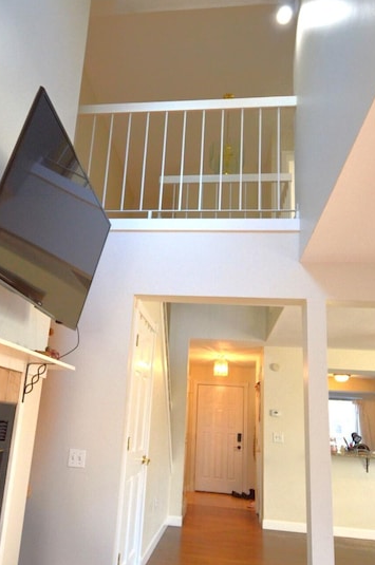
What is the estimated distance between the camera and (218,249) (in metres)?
2.91

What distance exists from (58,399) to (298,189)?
2.11 metres

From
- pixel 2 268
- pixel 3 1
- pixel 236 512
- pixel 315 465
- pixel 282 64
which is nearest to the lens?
pixel 2 268

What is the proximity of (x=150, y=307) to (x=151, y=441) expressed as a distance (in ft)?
4.20

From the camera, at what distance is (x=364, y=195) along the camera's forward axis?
2016mm

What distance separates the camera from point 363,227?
7.69 feet

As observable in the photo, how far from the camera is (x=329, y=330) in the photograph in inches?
186

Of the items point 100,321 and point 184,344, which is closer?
point 100,321

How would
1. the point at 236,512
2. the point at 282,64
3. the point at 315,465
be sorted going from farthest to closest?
the point at 236,512 > the point at 282,64 > the point at 315,465

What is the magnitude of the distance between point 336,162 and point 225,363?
5861 millimetres

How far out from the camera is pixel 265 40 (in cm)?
463

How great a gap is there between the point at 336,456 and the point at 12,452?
462 centimetres

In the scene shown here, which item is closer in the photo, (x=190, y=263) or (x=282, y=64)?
(x=190, y=263)

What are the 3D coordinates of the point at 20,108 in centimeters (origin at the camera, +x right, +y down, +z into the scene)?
(-79, -82, 205)

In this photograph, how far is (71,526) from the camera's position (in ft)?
8.09

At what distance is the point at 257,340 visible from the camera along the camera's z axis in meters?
5.64

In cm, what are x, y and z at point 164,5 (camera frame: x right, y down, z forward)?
(-22, -239, 388)

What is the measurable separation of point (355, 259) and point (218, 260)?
0.85 meters

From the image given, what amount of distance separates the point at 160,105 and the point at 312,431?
8.07ft

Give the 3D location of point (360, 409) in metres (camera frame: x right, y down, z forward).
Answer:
(2.96, 2.21, 7.70)

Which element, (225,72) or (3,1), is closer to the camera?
(3,1)

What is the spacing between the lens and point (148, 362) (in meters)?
3.52

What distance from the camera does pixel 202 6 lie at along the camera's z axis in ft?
12.9
